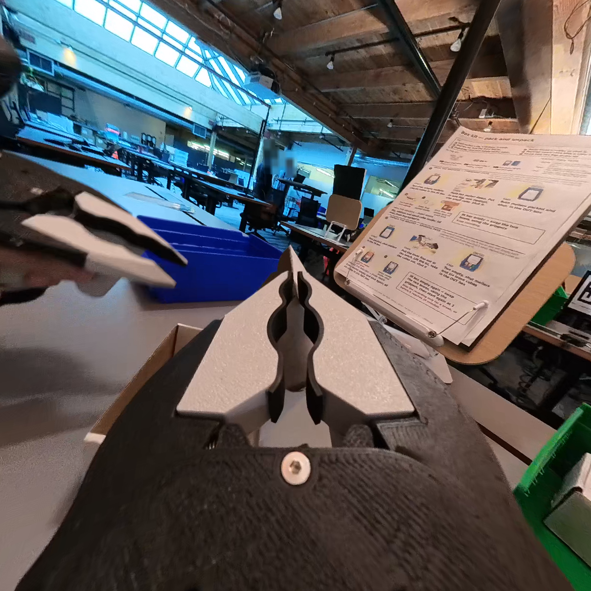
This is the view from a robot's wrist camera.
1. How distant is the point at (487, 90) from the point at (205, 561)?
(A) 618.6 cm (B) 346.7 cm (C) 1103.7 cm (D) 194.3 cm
A
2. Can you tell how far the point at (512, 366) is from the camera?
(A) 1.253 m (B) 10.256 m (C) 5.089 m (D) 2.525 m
D
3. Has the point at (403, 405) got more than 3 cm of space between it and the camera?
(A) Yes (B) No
A
